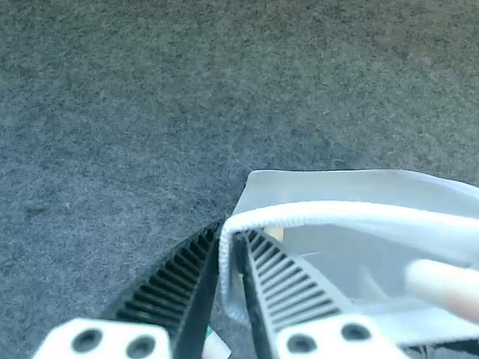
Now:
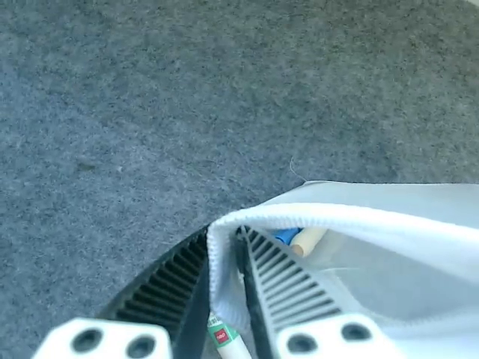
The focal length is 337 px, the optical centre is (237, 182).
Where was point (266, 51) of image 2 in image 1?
[183, 62]
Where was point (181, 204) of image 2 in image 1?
[133, 223]
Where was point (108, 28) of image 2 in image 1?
[31, 77]
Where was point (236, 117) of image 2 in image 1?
[168, 129]
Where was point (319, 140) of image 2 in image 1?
[250, 130]
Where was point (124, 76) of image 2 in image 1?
[54, 118]
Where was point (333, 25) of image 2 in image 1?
[240, 21]
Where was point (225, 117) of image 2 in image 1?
[157, 131]
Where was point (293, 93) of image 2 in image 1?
[216, 93]
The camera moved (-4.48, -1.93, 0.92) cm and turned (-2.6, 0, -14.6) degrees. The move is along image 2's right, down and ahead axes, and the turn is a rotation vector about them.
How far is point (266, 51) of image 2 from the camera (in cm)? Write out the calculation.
Same point in image 1: (183, 62)
Lens distortion: small
With the camera's turn undone = (183, 62) rotated by (2.6, 0, 14.6) degrees = (217, 35)
Shift in x = 217 - 266 = -49 px
Pixels from centre = 217 - 237 = -20 px
Depth = (focal length × move right - pixels from centre × move ahead) / shift = (337 × (-4.48) - (-20) × 0.92) / (-49) = (-1509.76 - (-18.4)) / (-49) = -1491.36 / (-49) = 30.4 cm
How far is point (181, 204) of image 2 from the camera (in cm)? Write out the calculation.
Same point in image 1: (133, 223)
Lens distortion: small
With the camera's turn undone = (133, 223) rotated by (2.6, 0, 14.6) degrees = (128, 180)
Shift in x = 128 - 181 = -53 px
Pixels from centre = 128 - 237 = -109 px
Depth = (focal length × move right - pixels from centre × move ahead) / shift = (337 × (-4.48) - (-109) × 0.92) / (-53) = (-1509.76 - (-100.28)) / (-53) = -1409.48 / (-53) = 26.6 cm
